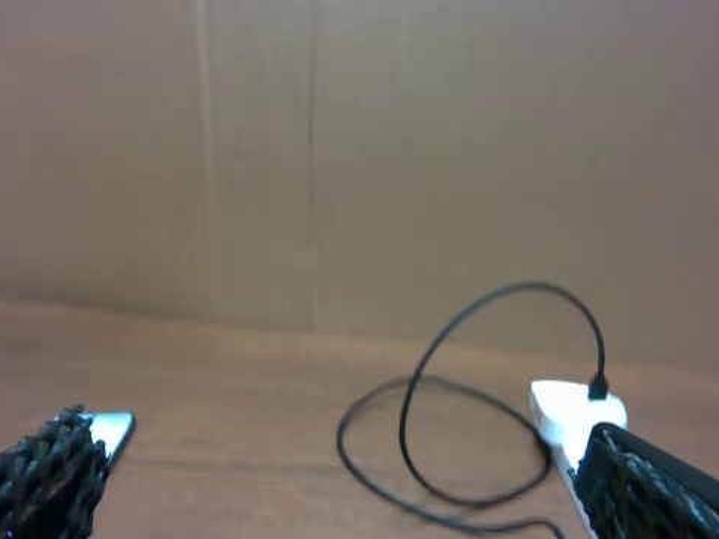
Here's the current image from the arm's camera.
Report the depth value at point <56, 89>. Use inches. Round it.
25 inches
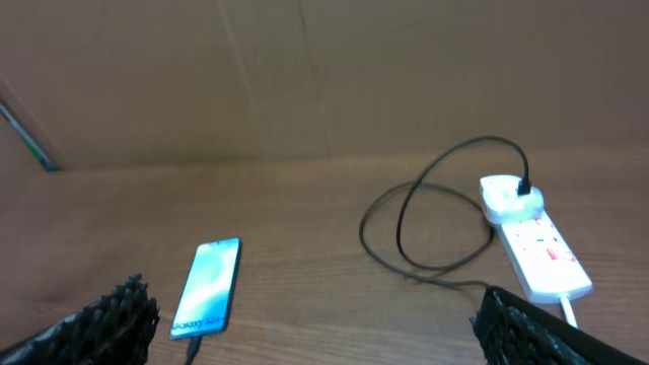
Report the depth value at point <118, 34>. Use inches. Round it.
25 inches
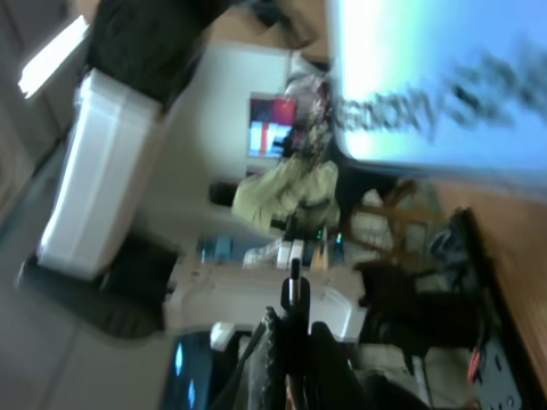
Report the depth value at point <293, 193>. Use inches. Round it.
70 inches
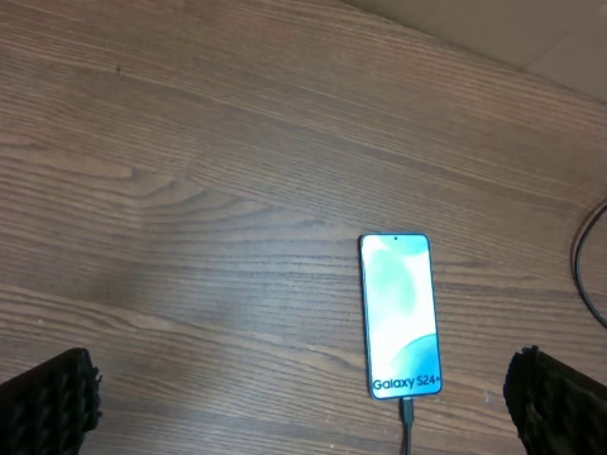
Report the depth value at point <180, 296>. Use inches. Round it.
14 inches
